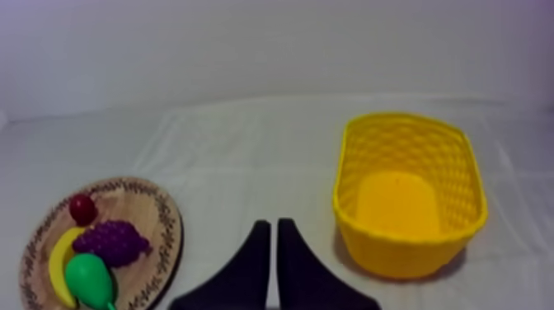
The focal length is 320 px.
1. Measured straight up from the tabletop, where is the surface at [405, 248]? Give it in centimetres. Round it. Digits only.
9
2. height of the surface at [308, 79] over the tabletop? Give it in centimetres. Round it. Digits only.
4
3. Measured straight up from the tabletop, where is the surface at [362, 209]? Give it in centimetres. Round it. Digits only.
0
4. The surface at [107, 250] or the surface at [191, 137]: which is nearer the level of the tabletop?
surface at [191, 137]
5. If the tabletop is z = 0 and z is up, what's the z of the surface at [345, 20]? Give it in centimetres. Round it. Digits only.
17
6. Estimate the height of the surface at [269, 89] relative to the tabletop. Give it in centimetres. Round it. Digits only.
2
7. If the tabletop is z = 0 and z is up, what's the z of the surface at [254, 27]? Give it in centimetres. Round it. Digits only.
16
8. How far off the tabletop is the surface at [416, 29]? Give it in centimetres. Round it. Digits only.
15
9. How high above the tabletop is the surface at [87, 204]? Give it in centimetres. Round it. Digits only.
3
